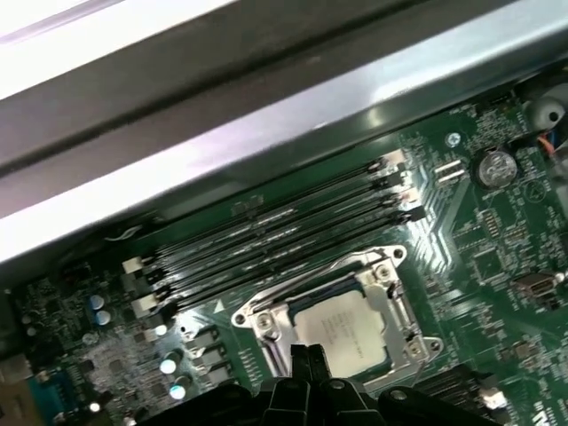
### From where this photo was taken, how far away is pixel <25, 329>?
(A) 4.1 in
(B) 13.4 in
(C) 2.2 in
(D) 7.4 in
(D) 7.4 in

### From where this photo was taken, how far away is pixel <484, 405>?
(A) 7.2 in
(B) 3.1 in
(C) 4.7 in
(A) 7.2 in

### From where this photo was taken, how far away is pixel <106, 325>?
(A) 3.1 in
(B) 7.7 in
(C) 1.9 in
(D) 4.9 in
(B) 7.7 in

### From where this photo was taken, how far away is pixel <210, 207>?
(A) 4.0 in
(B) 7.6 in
(B) 7.6 in

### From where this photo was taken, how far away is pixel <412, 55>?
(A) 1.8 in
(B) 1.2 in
(A) 1.8 in

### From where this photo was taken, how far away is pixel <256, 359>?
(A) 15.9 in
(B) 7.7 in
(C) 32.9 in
(B) 7.7 in

